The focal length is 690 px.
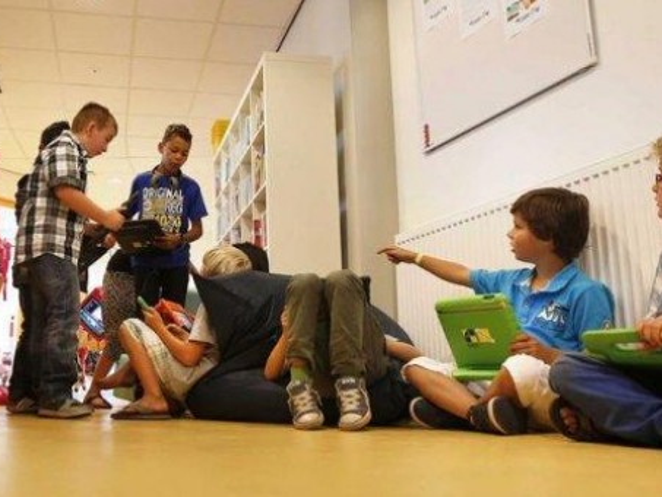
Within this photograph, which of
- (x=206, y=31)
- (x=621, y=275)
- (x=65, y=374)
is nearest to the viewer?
(x=621, y=275)

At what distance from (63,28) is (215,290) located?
3.27 m

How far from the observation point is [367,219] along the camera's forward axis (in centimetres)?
337

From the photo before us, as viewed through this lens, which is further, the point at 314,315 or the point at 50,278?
the point at 50,278

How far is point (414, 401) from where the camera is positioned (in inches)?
71.3

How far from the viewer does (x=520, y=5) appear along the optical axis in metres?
2.41

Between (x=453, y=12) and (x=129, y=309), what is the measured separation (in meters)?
1.84

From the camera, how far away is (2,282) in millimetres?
3125

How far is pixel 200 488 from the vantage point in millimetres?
832

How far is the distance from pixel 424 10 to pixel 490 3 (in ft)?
1.75

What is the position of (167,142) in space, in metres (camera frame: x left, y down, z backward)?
(0.71, -0.46, -3.03)

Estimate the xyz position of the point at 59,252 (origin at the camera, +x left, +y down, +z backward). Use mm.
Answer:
(869, 12, -2256)

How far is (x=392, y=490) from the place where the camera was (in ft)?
2.68

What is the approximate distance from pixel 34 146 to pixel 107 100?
5.15 feet

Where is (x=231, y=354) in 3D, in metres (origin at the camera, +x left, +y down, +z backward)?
(0.31, 0.34, -2.20)

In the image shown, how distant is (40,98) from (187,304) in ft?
10.3

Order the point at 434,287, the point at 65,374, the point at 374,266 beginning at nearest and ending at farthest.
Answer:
the point at 65,374 < the point at 434,287 < the point at 374,266

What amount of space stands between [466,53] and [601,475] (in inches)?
83.0

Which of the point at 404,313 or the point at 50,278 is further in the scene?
the point at 404,313

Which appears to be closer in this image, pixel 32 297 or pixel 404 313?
pixel 32 297

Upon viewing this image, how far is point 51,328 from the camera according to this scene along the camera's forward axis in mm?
2175

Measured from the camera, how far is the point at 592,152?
81.7 inches

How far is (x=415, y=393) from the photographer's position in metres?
1.90
